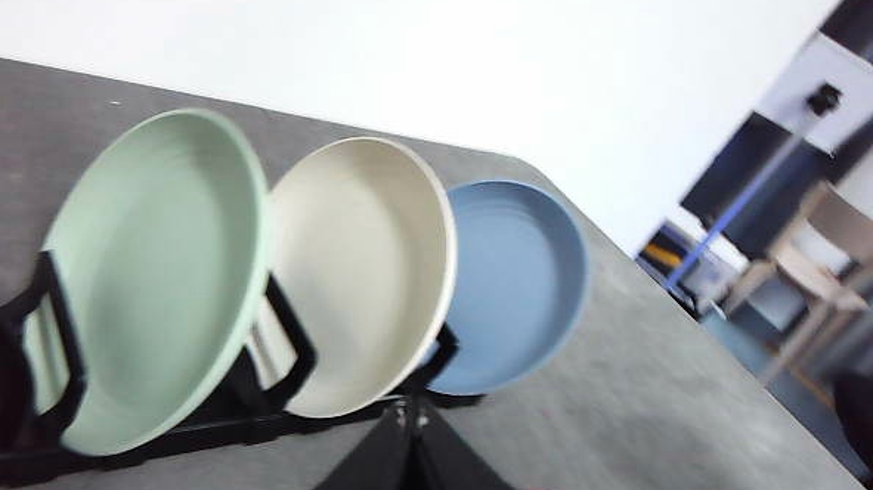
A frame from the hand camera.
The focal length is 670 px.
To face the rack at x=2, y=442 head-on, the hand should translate 22 cm left and 13 cm down.
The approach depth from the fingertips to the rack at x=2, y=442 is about 20 cm.
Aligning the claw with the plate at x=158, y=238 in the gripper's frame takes 16 cm left and 4 cm down.
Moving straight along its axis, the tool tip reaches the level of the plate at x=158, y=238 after 28 cm.
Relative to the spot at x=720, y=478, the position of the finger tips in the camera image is higher.
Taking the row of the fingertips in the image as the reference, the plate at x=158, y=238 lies above it.
